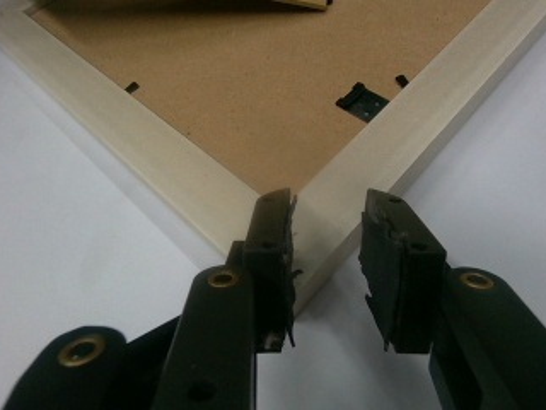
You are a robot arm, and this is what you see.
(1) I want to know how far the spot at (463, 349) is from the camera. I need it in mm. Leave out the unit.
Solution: 55
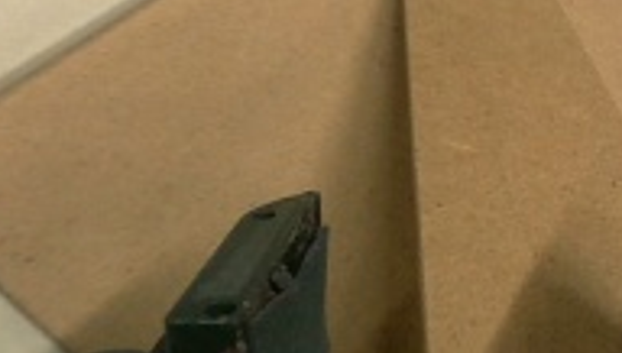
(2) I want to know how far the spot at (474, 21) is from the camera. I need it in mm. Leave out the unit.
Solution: 164
